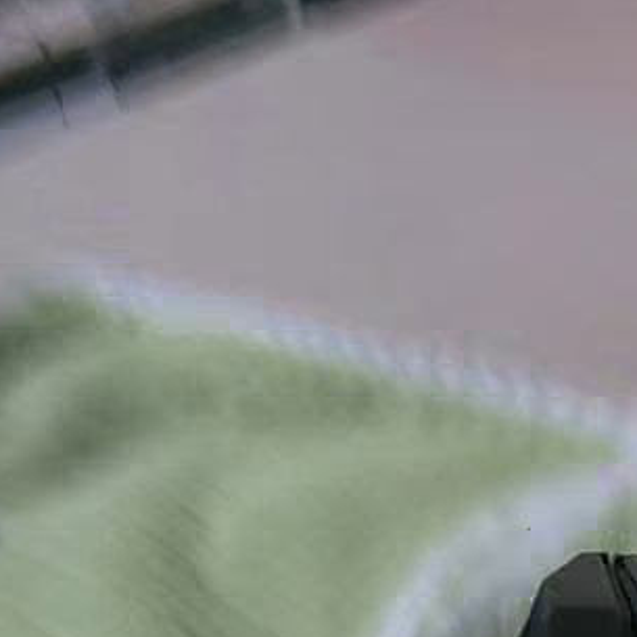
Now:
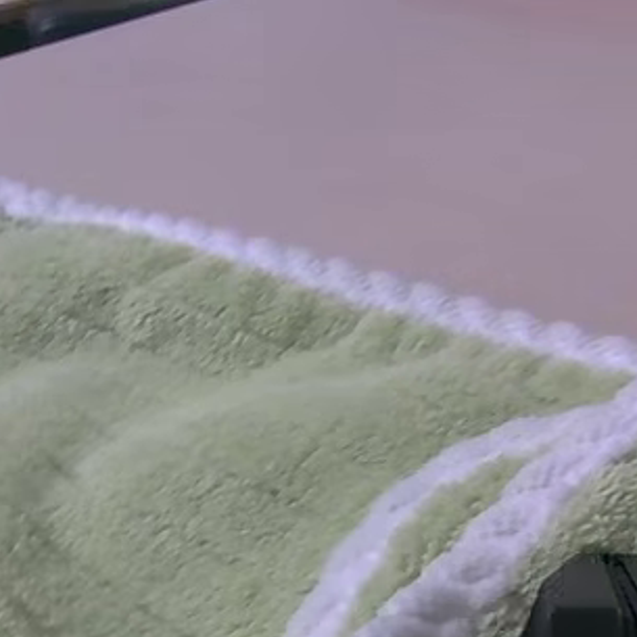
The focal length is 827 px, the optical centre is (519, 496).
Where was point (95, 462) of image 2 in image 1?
[257, 478]
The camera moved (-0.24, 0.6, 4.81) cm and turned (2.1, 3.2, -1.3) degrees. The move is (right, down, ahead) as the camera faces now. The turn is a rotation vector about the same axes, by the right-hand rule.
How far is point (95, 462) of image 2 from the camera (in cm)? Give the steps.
Same point in image 1: (257, 478)
Lens distortion: small
Without the rotation = (257, 478) rotated by (-2.1, -3.2, 1.3) degrees = (205, 502)
Shift in x = 205 − 95 = 110 px
Pixels from centre = 205 − 519 = -314 px
Depth = (focal length × move right − pixels from centre × move ahead) ÷ shift = (827 × (-0.24) − (-314) × 4.81) ÷ 110 = (-198.48 − (-1510.34)) ÷ 110 = 1311.86 ÷ 110 = 11.9 cm
